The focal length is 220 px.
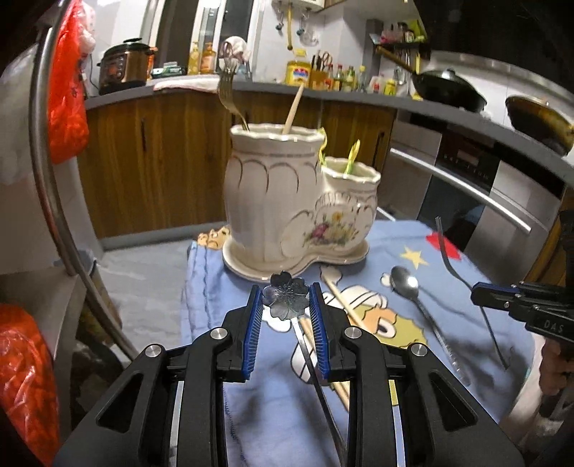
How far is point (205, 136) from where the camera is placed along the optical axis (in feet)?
2.78

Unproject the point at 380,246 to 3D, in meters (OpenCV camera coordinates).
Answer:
(0.141, 0.013, 0.316)

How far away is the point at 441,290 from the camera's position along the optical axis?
248mm

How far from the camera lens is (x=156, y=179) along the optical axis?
0.85 meters

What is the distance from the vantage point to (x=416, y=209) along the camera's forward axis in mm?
608

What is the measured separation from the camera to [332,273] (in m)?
0.26

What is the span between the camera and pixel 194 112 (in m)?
0.77

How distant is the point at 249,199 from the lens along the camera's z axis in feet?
0.57

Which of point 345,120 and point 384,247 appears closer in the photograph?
point 384,247

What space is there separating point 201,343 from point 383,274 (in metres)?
0.25

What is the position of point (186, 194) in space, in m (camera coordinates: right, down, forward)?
(-0.479, -0.204, 0.963)

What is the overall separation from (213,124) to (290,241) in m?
0.86

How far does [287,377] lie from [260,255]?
11.3 cm

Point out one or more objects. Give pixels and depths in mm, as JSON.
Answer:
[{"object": "flower-shaped spoon", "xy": [286, 296], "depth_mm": 119}, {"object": "holder", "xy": [287, 201], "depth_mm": 174}]

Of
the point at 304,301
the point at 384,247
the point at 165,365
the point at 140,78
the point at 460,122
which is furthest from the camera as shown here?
the point at 140,78

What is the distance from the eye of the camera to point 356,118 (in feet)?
2.53

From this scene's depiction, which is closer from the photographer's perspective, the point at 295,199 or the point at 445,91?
the point at 295,199

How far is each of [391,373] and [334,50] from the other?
167.3 centimetres
